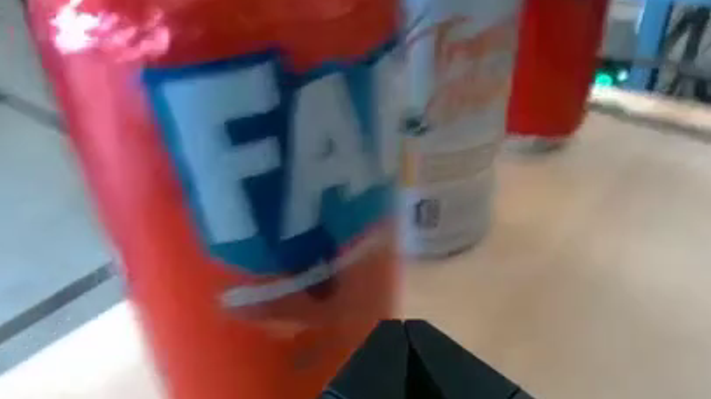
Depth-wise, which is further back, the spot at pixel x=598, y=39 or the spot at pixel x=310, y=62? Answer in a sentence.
The spot at pixel x=598, y=39 is the more distant one.
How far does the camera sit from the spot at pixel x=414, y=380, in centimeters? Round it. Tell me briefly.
Maybe 8 cm.
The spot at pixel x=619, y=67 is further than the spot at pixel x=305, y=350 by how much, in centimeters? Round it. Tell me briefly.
Approximately 180 cm.
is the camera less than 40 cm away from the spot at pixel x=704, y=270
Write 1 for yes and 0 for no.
1
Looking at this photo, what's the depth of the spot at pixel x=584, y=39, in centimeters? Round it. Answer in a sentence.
The camera is 25 cm from the spot at pixel x=584, y=39.
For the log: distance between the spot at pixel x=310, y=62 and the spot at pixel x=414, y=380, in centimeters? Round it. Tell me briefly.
approx 5 cm
